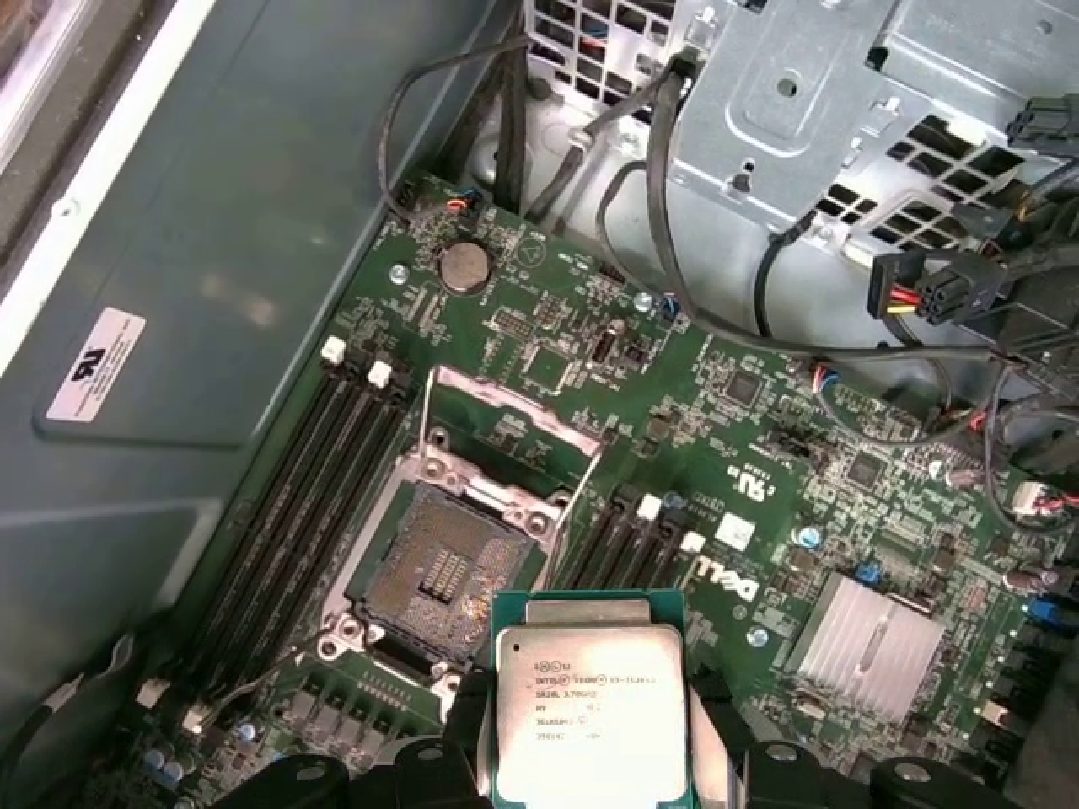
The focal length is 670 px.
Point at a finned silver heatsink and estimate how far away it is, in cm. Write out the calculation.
Pixel: (867, 648)
Opposite edges: (809, 620), (922, 677)
Span in the image = sqrt((922 - 809)**2 + (677 - 620)**2) = 127 px
True span ~ 4.5 cm
Depth = focal length * true span / span in the image = 670 * 4.5 / 127 = 23.7 cm
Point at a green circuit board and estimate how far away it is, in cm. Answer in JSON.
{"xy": [687, 408], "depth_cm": 26.9}
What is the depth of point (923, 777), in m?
0.096
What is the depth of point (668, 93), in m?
0.207
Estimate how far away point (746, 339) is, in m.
0.264
